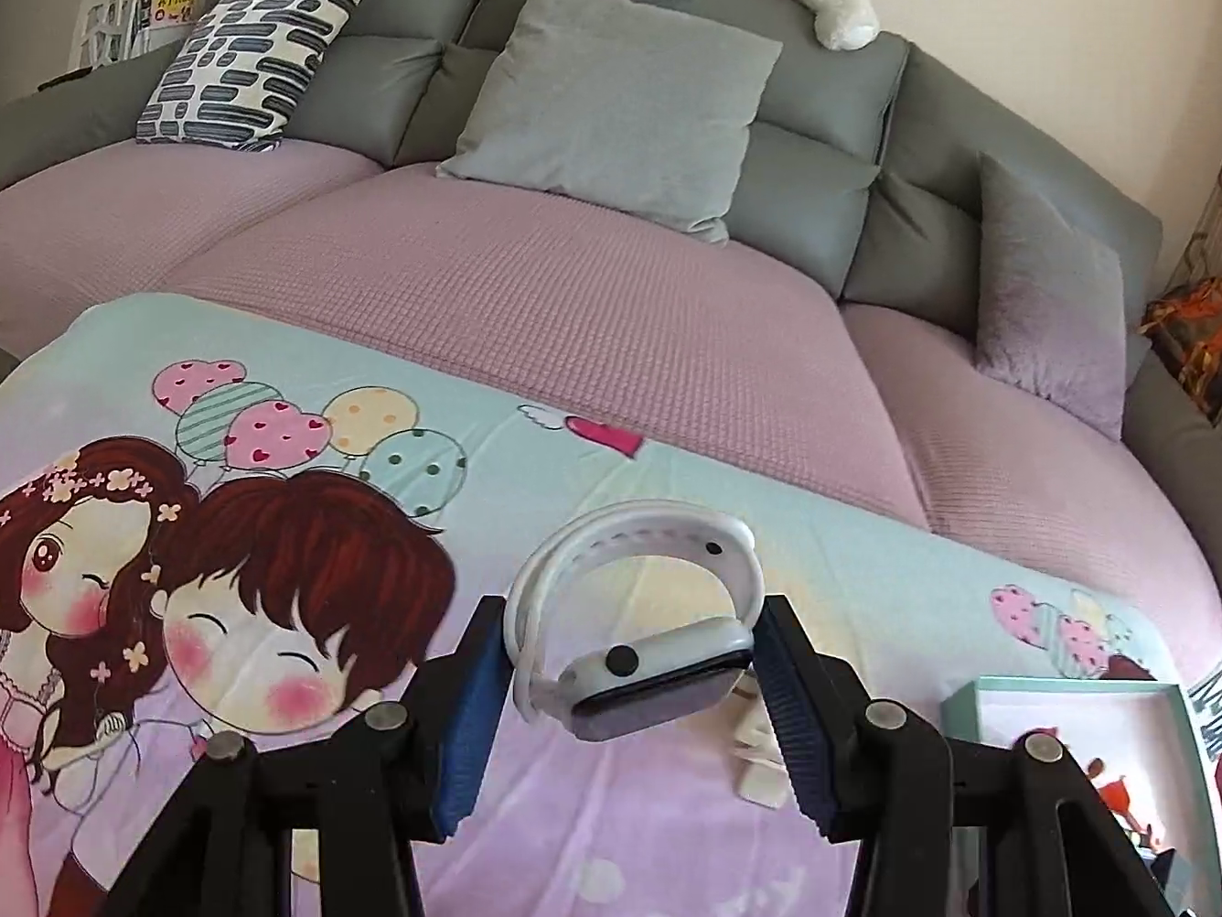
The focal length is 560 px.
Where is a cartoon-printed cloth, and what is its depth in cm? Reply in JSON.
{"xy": [201, 520], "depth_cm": 21.3}
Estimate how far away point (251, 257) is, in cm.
41.4
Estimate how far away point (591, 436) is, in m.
0.35
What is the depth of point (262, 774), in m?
0.06
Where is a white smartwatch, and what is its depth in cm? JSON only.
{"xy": [664, 676], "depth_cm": 9.5}
